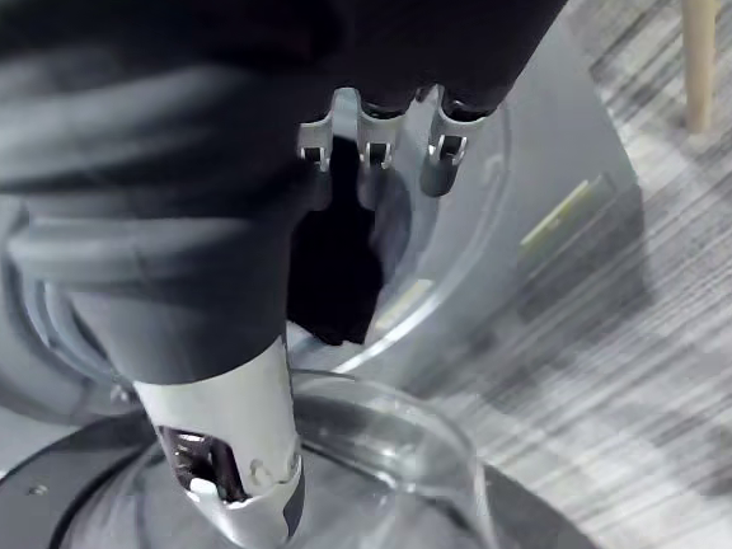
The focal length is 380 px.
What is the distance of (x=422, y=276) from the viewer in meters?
0.444

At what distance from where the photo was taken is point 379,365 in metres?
0.557

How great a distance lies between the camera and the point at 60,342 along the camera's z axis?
0.842ft

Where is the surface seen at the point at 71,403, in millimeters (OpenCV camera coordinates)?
(-246, 108, 304)

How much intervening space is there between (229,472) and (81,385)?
0.321m

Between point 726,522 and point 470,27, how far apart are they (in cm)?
67.0

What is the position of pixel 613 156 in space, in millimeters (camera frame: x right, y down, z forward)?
(275, -131, 451)

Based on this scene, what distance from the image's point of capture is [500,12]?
0.064m

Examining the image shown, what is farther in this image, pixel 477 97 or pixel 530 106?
pixel 530 106

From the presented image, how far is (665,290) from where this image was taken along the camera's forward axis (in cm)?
53.9

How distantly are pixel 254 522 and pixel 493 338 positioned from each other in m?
0.673

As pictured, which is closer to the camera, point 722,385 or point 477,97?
point 477,97

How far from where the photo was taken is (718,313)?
1.640 ft

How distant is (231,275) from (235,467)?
0.108 feet

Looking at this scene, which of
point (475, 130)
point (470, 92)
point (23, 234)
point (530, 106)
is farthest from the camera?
point (530, 106)

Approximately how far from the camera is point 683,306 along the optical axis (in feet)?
1.720

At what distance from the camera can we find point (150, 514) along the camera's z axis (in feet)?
0.544

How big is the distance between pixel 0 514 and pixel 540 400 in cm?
65.1

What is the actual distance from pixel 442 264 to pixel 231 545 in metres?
0.343

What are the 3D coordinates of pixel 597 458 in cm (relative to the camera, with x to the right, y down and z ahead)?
(33.2, 26.5, 56.5)

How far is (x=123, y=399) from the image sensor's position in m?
0.335

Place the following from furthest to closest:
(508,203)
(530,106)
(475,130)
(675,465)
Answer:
(675,465), (508,203), (530,106), (475,130)
